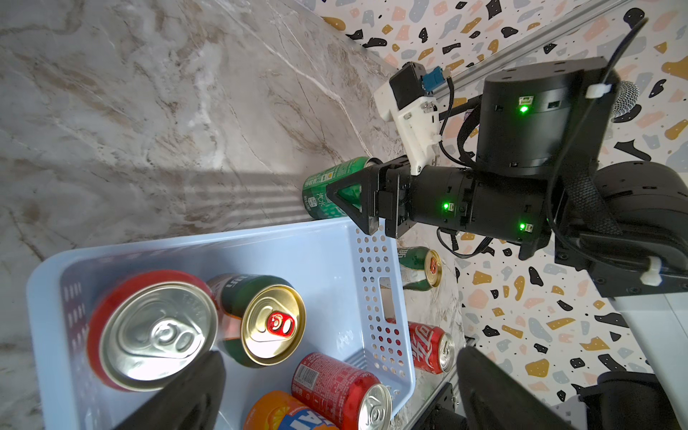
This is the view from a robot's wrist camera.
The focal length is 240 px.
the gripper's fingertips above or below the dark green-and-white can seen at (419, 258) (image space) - below
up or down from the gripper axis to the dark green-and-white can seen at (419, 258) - down
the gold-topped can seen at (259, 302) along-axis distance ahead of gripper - 70 mm
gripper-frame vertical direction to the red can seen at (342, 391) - down
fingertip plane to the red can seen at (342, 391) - 86 mm
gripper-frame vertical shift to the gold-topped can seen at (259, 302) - 39 mm down
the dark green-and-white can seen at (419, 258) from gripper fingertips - 284 mm
